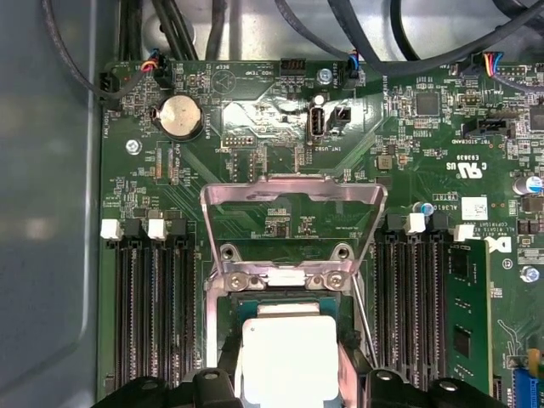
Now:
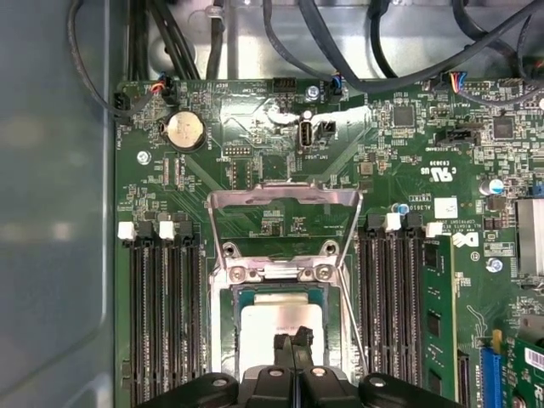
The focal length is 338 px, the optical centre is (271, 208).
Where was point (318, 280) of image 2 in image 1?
[328, 288]
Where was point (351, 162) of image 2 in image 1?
[367, 155]
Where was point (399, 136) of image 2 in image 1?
[422, 126]
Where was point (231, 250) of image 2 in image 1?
[230, 253]
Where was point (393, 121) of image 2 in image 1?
[415, 109]
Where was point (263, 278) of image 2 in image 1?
[266, 285]
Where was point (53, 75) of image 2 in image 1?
[20, 43]
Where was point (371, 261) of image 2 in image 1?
[390, 267]
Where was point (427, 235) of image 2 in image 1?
[456, 239]
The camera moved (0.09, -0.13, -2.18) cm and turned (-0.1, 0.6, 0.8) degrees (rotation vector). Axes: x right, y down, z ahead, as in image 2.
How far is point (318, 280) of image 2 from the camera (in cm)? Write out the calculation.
Match in image 1: (328, 288)
Lens distortion: small
Corrected for the turn = (328, 288) rotated by (0.1, -0.6, -0.8) degrees = (325, 286)
Shift in x = 325 - 318 = 7 px, too small to triangulate
Estimated depth ~ 18.2 cm
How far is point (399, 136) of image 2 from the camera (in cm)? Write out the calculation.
Match in image 1: (422, 126)
Lens distortion: small
Corrected for the turn = (422, 126) rotated by (0.1, -0.6, -0.8) degrees = (417, 124)
Shift in x = 417 - 399 = 18 px
Pixels from centre = 417 - 271 = 146 px
Depth = (focal length * move right - pixels from centre * move ahead) / shift = (338 * 0.09 - 146 * (-2.18)) / 18 = (30.42 - (-318.28)) / 18 = 348.7 / 18 = 19.4 cm
